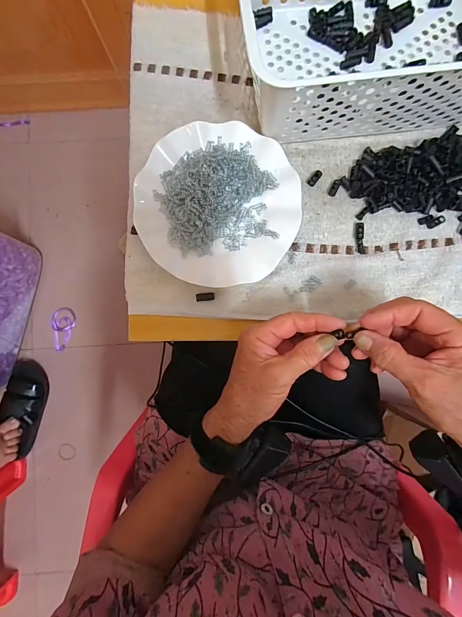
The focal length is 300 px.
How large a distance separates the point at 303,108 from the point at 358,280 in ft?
0.624

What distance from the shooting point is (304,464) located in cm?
37.6

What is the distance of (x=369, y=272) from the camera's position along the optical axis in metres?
0.349

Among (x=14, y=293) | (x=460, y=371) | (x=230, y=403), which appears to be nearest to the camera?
(x=460, y=371)

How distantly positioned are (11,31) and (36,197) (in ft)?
1.171

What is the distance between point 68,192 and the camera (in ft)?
2.758

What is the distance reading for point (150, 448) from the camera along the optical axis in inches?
16.01

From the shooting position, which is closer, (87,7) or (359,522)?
(359,522)

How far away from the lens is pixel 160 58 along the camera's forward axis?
358mm

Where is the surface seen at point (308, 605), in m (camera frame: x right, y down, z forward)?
(0.063, 0.239, 0.251)

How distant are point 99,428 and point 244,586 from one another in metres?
0.708

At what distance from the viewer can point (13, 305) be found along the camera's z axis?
2.471 feet

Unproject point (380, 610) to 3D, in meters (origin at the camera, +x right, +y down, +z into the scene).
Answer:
(0.112, 0.225, 0.233)

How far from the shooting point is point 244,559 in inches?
11.14

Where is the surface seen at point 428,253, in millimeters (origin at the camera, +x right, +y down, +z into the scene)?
(233, -65, 352)

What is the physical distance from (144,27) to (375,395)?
55.6 cm

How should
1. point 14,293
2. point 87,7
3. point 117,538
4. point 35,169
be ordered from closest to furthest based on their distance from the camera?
point 117,538 < point 87,7 < point 14,293 < point 35,169

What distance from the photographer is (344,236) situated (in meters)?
0.353

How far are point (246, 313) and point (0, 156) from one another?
920mm

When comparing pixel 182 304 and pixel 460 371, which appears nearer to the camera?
pixel 460 371

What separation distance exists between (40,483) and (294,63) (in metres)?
1.066

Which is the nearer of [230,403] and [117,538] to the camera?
[230,403]

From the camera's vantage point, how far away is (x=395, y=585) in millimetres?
237
